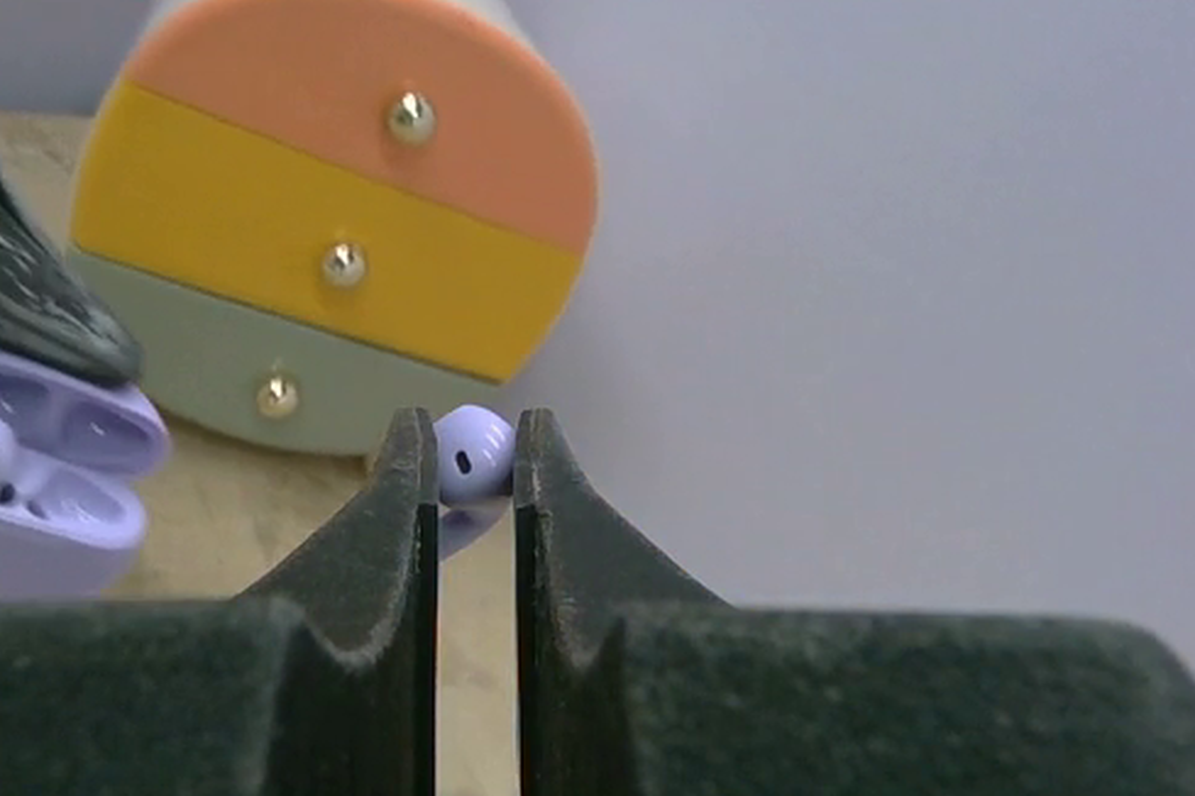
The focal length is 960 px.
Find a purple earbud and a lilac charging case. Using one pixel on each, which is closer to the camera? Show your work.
Purple earbud: pixel (475, 435), depth: about 13.3 cm
Lilac charging case: pixel (67, 535), depth: about 17.8 cm
Depths: 13.3 < 17.8
Closer to the camera: purple earbud
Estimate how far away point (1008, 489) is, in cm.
44.4
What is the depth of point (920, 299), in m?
0.460
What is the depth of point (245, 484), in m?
0.485
